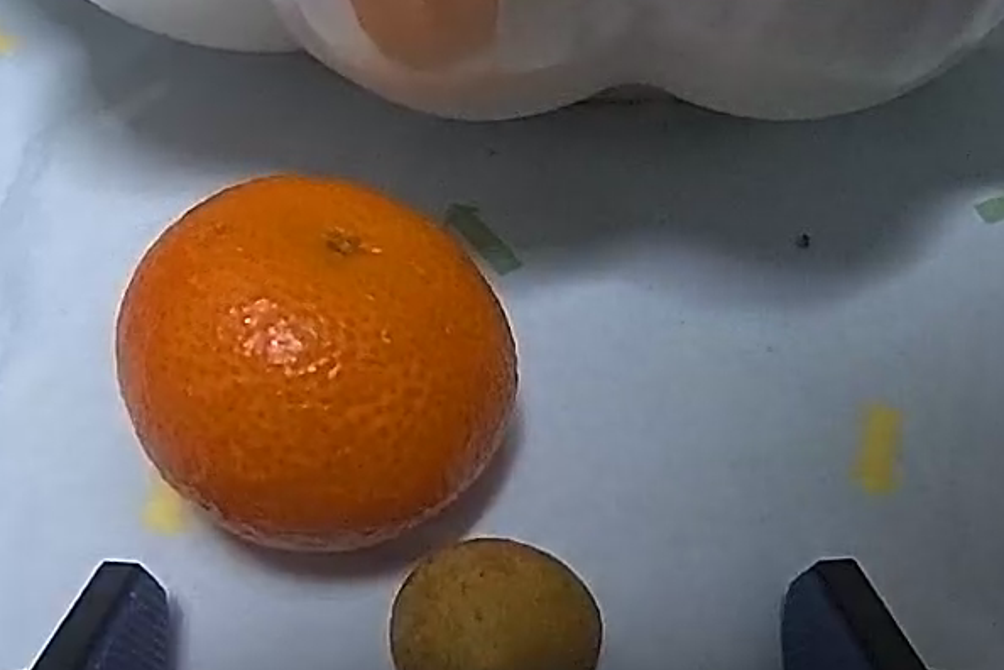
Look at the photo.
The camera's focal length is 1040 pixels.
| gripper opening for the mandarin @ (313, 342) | 4.3 centimeters |
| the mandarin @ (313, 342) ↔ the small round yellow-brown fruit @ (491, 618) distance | 3.4 centimeters |
